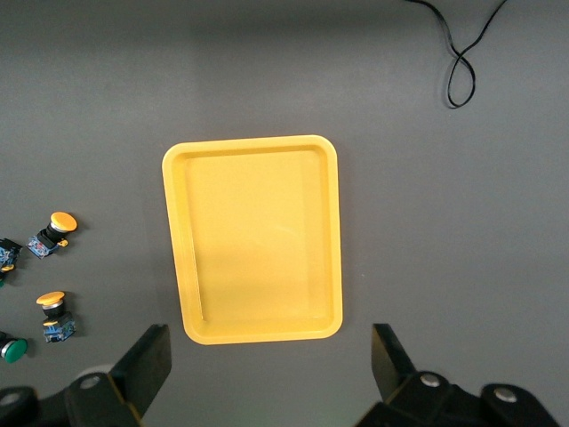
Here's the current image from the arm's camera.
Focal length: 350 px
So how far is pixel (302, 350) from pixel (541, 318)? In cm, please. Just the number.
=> 42.0
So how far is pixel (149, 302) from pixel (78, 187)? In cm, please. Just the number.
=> 22.4
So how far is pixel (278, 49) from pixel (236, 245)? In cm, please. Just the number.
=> 31.1
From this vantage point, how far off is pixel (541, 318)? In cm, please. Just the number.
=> 59.2
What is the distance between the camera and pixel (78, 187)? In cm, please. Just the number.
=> 55.8
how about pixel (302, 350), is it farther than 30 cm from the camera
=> yes
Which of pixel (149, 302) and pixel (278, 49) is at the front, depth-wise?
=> pixel (278, 49)
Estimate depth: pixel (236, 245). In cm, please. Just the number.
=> 57.0
